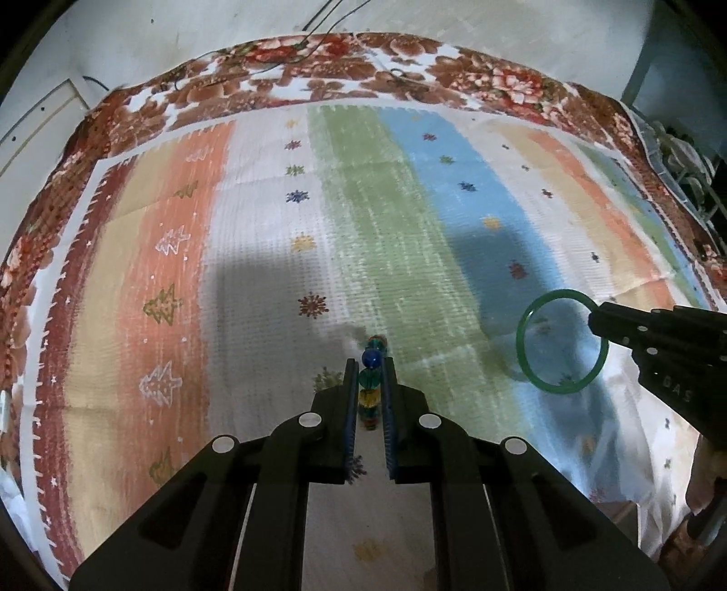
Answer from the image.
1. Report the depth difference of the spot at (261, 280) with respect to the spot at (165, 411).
Approximately 6.1 cm.
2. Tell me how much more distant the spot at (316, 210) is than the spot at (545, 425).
by 8.3 cm
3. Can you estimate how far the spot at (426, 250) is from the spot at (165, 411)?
Best guess: 25.6 cm.
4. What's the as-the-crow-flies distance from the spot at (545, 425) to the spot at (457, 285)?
Just about 14.2 cm.
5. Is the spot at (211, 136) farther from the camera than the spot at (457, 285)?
Yes
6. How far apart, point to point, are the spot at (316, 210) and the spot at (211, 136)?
Approximately 25.9 cm.
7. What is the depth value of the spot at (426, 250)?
That's 24.5 cm.
